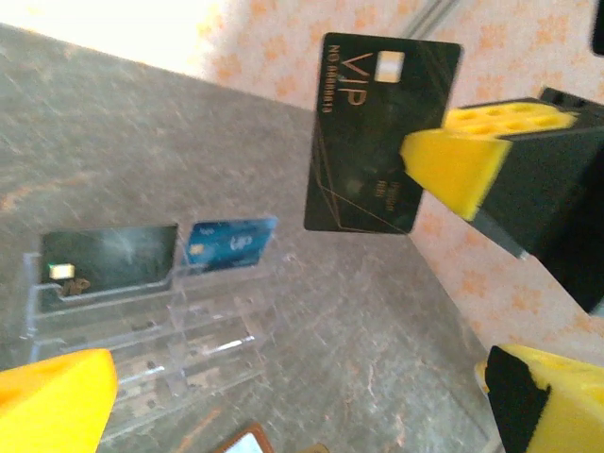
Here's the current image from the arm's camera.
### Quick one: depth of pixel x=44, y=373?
About 7.7 centimetres.

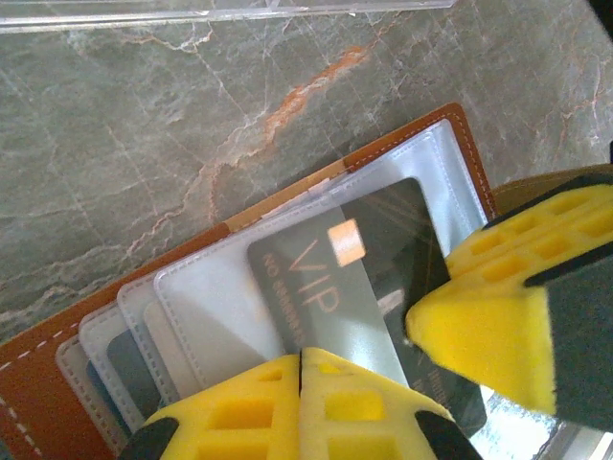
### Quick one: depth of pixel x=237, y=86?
About 10.4 centimetres.

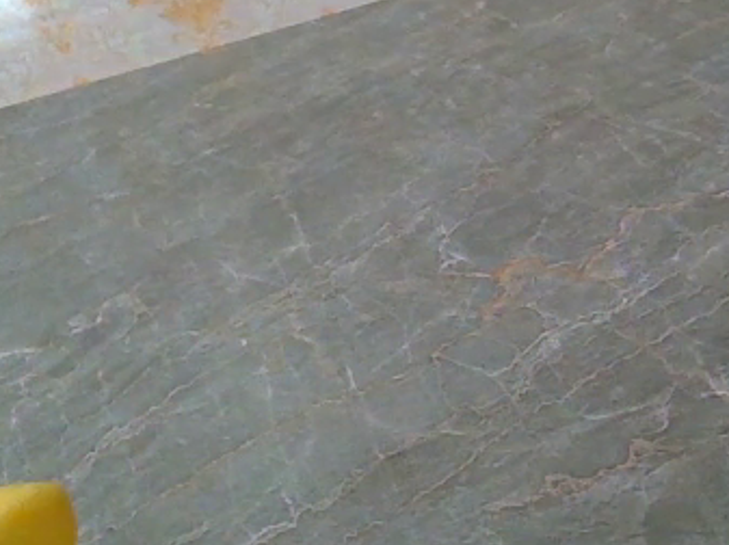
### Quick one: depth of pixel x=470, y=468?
About 22.3 centimetres.

